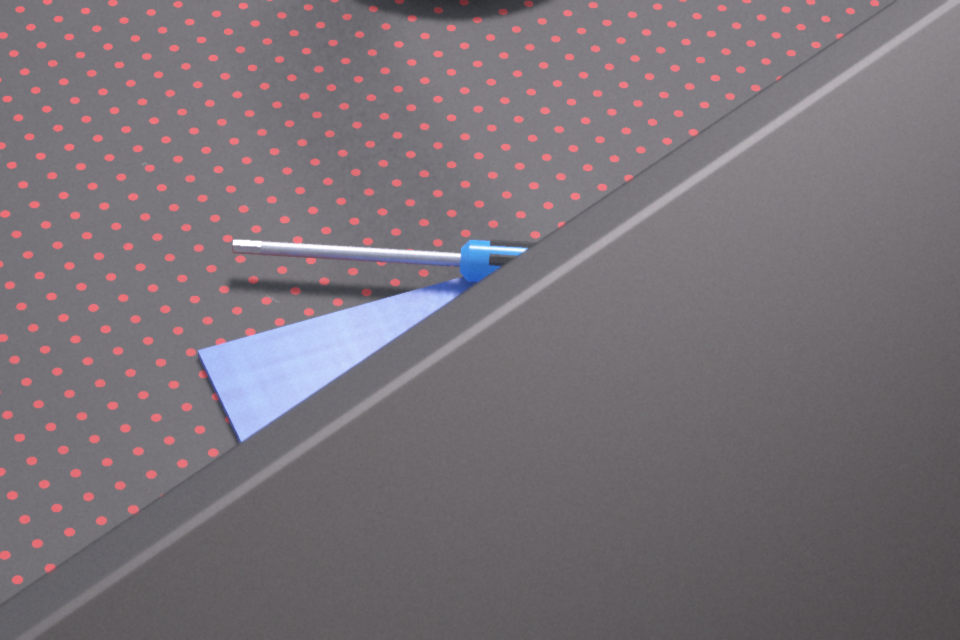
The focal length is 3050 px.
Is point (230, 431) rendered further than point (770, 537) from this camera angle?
Yes

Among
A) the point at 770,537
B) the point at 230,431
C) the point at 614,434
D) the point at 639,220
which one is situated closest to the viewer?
the point at 639,220

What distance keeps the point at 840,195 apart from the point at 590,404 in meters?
0.06

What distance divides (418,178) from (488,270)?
6.4 cm

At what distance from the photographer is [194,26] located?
3.802 ft

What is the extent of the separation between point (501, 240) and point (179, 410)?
128mm

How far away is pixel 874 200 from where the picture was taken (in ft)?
1.83

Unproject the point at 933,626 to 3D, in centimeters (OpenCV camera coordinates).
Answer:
(10.7, 7.2, 71.9)

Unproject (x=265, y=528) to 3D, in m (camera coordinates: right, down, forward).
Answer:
(-0.033, 0.032, 0.466)

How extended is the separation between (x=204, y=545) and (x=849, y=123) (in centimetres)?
14.7

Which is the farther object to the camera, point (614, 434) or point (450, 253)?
point (450, 253)

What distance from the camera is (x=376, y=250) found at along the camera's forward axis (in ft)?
3.49

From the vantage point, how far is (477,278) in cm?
106.2

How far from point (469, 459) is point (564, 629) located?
0.08 meters

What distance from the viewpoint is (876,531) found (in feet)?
2.15

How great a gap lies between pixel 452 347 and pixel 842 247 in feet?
0.36

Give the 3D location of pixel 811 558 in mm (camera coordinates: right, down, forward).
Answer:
(69, 50, 638)

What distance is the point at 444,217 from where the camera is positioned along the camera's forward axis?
43.09 inches

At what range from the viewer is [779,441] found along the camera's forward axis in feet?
1.94

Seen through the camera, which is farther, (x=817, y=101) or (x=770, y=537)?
(x=770, y=537)

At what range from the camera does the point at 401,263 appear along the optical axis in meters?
1.07

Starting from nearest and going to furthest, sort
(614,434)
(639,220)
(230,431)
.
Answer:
(639,220) < (614,434) < (230,431)

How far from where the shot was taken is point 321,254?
1.06 m
